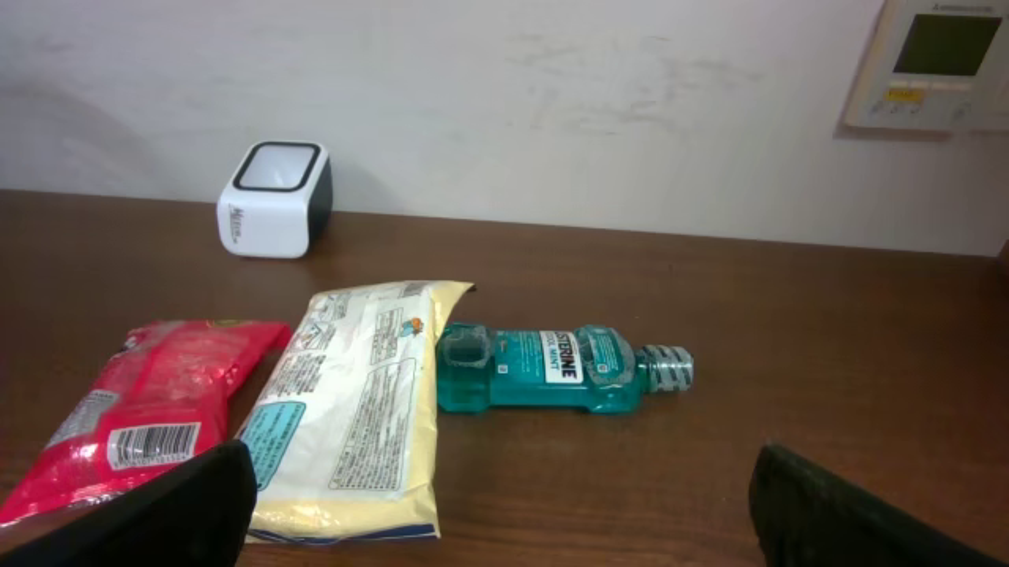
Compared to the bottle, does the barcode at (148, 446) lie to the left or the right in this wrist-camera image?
Left
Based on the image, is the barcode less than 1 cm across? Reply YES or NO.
NO
